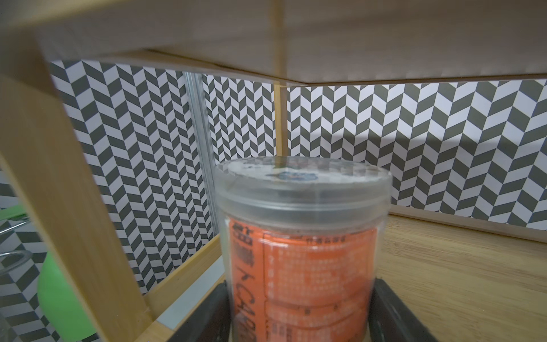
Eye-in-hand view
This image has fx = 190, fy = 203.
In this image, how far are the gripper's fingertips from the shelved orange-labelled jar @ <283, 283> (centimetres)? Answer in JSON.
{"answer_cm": 4.3}
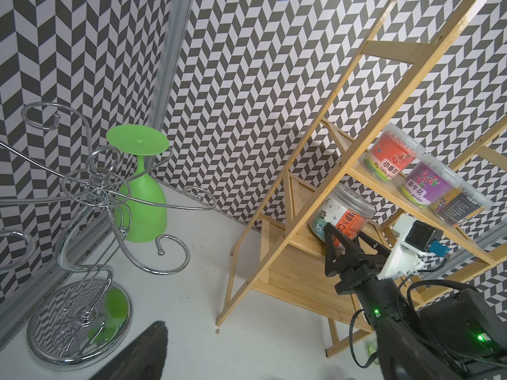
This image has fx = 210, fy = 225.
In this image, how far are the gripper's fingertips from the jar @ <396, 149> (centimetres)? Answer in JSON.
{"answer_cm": 30.8}
